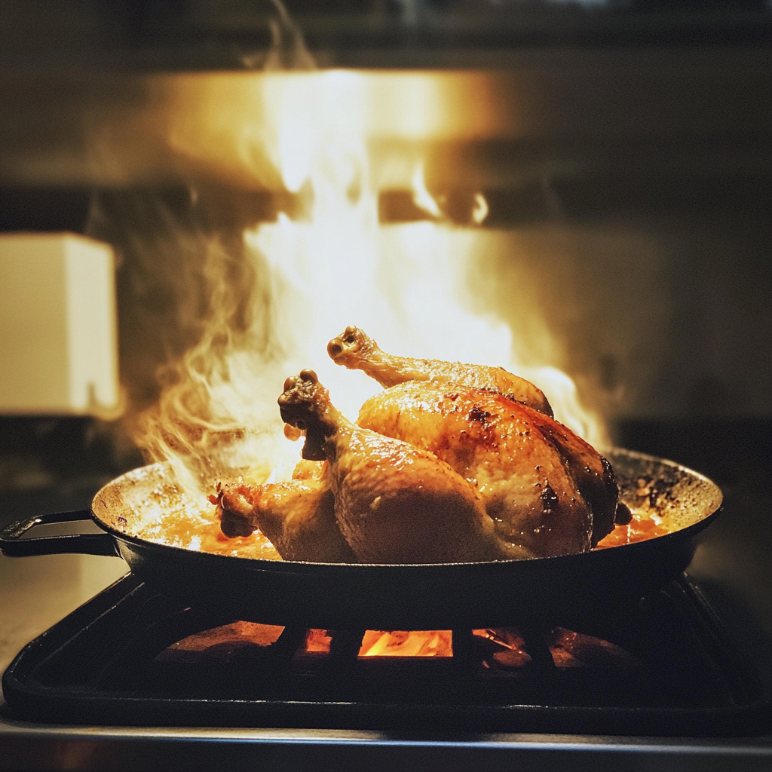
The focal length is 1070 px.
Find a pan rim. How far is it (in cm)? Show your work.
Location: (415, 568)
Endpoints: (100, 526), (721, 508)
Size in the image = √((721 - 100)² + (526 - 508)²) = 621 px
Actual size ≈ 30.3 cm
Depth = focal length × actual size / size in the image = 1070 × 30.3 / 621 = 52.2 cm
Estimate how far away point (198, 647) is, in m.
0.571
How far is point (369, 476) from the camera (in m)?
0.544
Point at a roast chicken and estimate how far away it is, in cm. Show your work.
Location: (429, 472)
Endpoints: (222, 487), (611, 475)
Size in the image = √((611 - 222)² + (487 - 475)²) = 389 px
Actual size ≈ 20.8 cm
Depth = focal length × actual size / size in the image = 1070 × 20.8 / 389 = 57.2 cm
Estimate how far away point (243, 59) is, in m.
0.801
